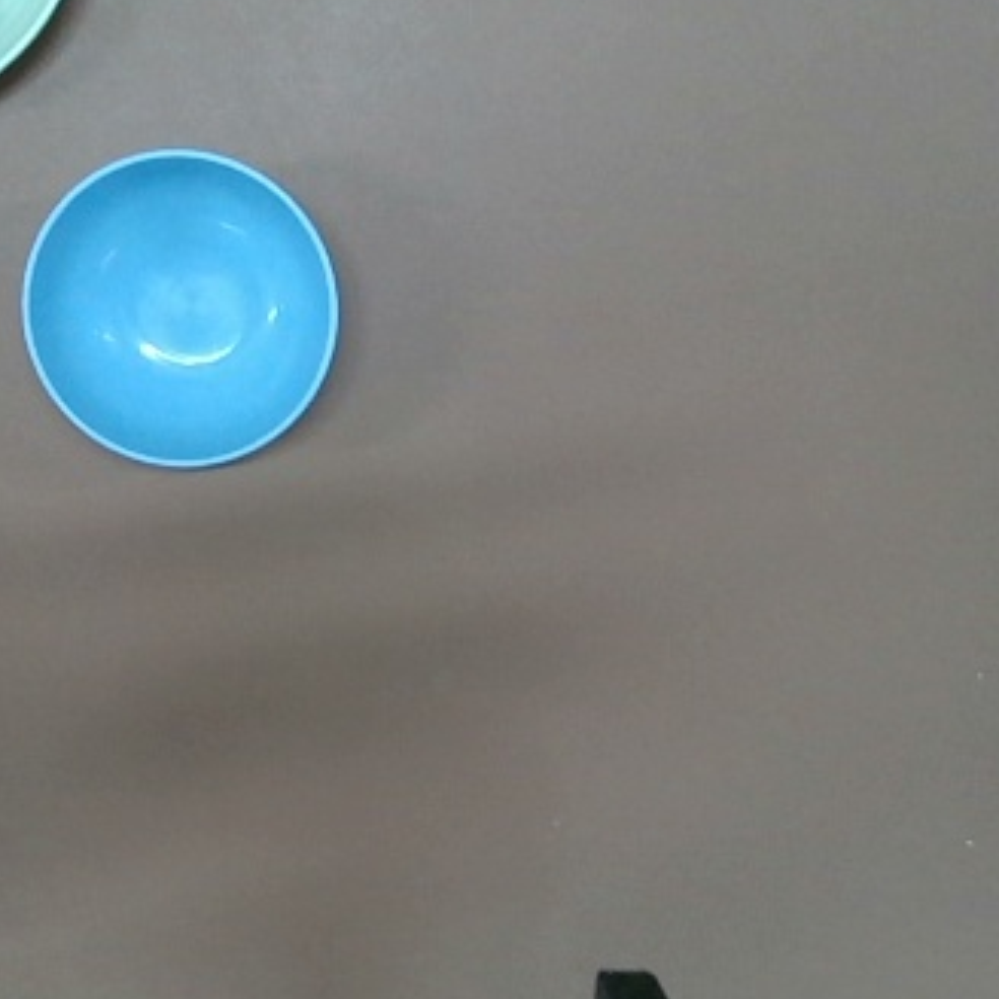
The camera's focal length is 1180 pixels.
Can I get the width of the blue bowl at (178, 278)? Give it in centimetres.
About 13.7 centimetres
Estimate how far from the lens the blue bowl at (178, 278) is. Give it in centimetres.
About 54.4 centimetres
